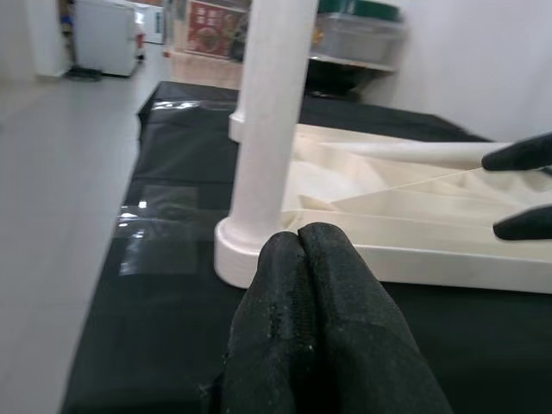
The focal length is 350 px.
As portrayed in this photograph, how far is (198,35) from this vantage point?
1212 mm

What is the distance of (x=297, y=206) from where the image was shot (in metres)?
0.301

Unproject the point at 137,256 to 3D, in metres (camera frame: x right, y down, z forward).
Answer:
(-0.107, 0.038, 0.262)

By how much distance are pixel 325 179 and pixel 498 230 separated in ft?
0.775

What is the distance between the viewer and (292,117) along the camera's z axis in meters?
0.212

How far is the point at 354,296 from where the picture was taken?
0.064 metres

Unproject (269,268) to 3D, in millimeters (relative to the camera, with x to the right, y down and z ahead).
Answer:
(-2, 13, 75)

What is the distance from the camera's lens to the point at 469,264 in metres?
0.277

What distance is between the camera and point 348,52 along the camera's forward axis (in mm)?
1057

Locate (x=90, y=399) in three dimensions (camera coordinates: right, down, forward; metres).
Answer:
(-0.092, 0.093, 0.169)

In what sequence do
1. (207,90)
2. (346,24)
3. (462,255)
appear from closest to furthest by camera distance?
(462,255)
(207,90)
(346,24)

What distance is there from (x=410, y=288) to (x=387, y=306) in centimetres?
23.7

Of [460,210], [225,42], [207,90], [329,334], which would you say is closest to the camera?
[329,334]

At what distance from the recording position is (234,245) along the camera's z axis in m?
0.239

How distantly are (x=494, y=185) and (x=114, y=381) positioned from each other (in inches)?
19.64

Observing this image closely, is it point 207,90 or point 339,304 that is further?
point 207,90

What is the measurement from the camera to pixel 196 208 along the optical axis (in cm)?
34.3

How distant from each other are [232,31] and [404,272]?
1.199 meters

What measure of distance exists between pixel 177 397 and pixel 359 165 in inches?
13.24

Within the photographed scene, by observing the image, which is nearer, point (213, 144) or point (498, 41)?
point (213, 144)

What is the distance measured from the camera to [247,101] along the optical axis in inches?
8.27

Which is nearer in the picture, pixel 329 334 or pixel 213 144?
pixel 329 334

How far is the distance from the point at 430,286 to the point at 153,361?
0.215 meters
